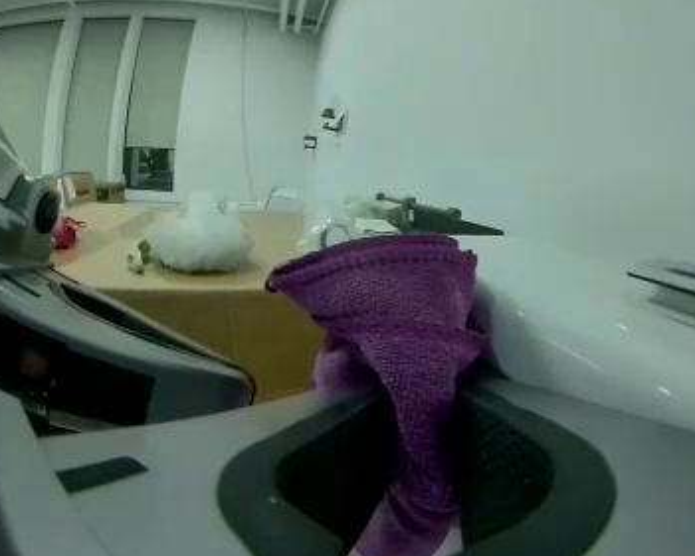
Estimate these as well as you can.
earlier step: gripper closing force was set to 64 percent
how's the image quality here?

a bit soft and blurry, with a greenish tint

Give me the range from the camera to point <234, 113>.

125.6 inches

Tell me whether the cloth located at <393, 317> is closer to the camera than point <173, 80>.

yes

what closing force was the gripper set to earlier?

64 percent

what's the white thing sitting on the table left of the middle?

it's a rounded, fluffy-looking white object that's narrower at the top.

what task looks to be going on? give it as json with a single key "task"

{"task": "holding or moving a purple cloth with the gripper"}

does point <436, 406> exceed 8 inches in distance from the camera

no

